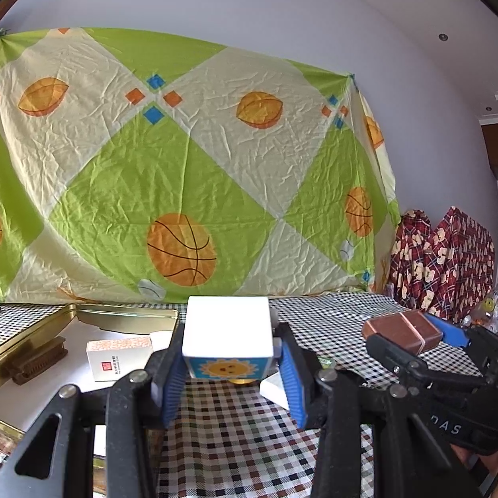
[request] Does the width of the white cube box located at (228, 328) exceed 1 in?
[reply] yes
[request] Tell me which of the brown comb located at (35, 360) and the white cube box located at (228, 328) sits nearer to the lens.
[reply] white cube box
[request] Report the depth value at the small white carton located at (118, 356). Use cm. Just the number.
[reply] 23.3
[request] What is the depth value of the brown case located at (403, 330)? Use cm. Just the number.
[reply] 15.6
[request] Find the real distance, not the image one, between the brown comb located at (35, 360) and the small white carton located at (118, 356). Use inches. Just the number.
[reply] 4.4
